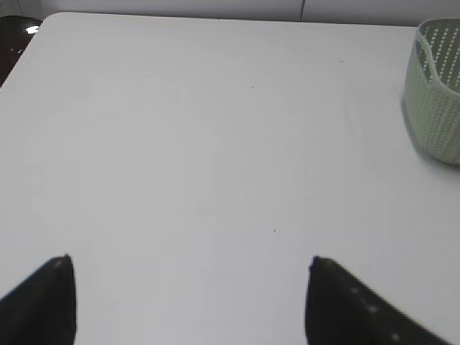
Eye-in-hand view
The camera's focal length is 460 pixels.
what sideways move puts the gripper in line with the basket @ x=444, y=88, in metres?
Answer: 0.231 meters right
What depth does the camera see the basket @ x=444, y=88 at, in metres?
Answer: 0.411 meters
